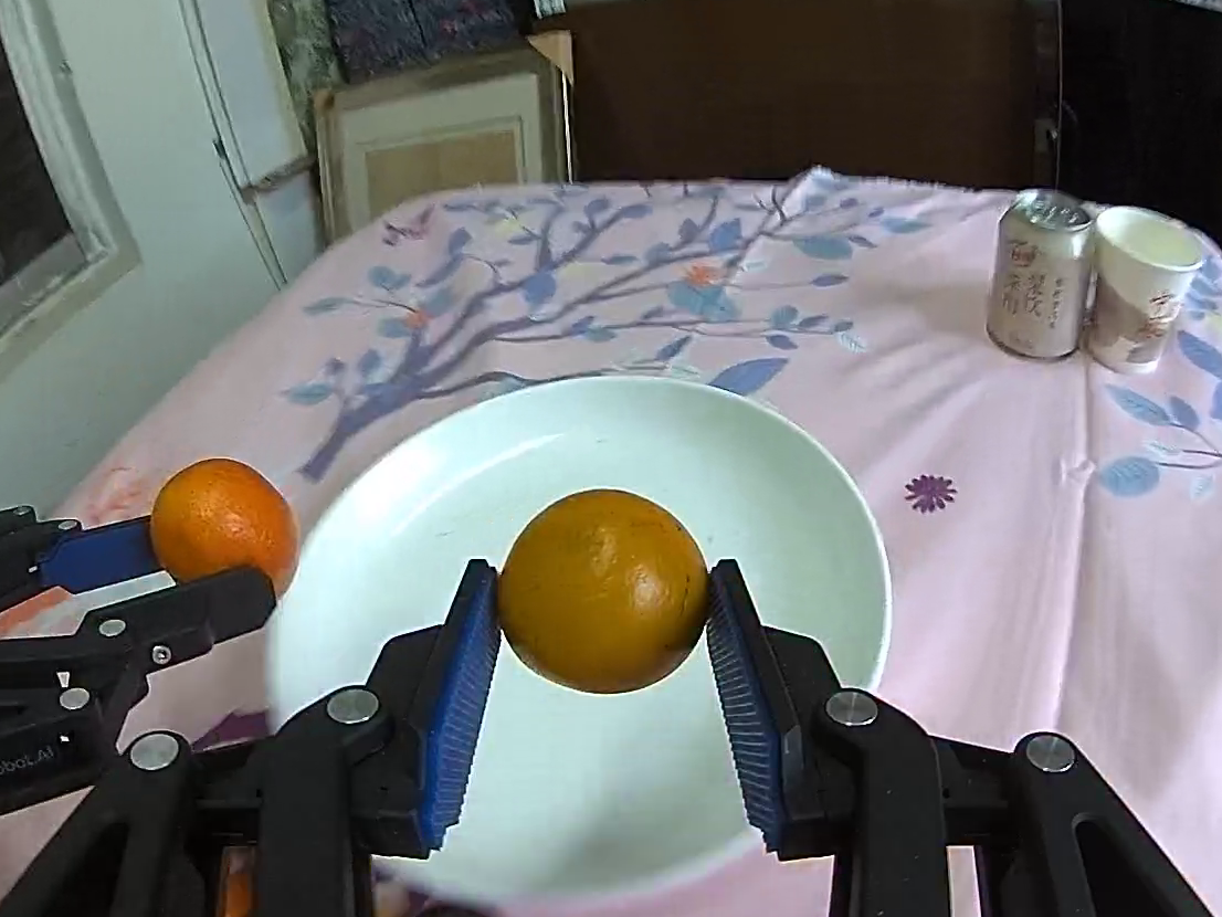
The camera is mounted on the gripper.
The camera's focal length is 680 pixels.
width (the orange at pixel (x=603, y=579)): 1.4 inches.
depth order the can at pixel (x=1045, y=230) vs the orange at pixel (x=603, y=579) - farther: The can.
